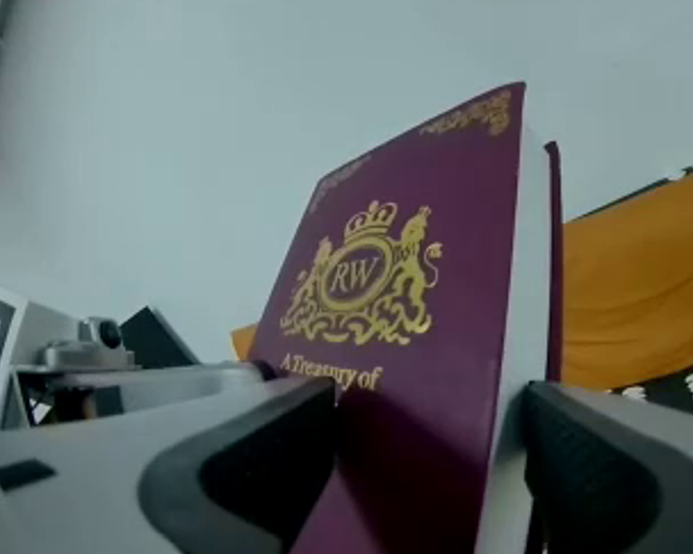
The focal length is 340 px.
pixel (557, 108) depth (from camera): 576 mm
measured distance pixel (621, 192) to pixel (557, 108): 255 mm
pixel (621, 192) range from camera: 601 mm
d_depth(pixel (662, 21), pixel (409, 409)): 274 mm
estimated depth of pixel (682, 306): 446 mm
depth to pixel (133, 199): 1306 mm
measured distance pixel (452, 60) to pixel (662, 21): 472 mm
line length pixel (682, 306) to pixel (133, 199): 1736 mm
